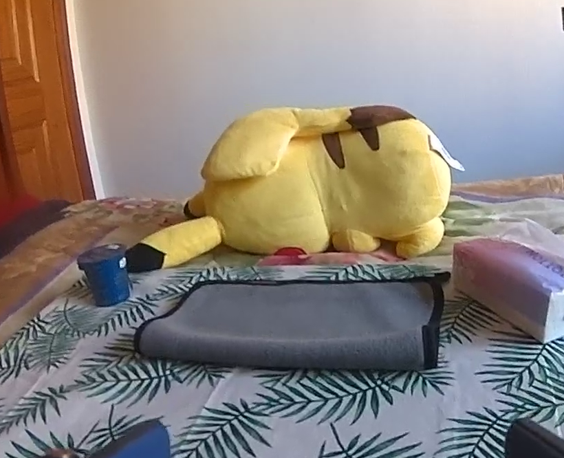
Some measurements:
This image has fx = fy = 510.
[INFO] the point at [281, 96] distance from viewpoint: 1.69 m
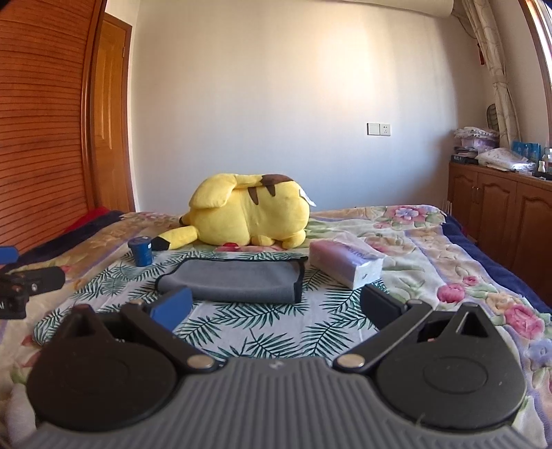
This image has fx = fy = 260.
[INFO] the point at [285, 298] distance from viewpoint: 0.42 m
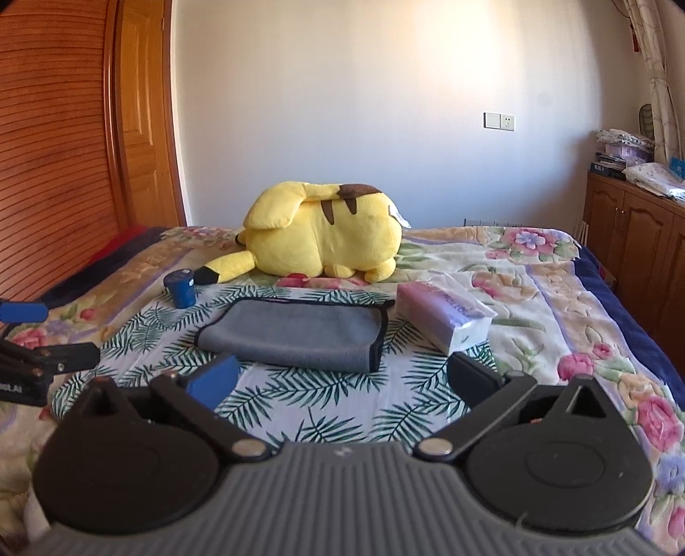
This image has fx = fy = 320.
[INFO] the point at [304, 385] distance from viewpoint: 0.39 m
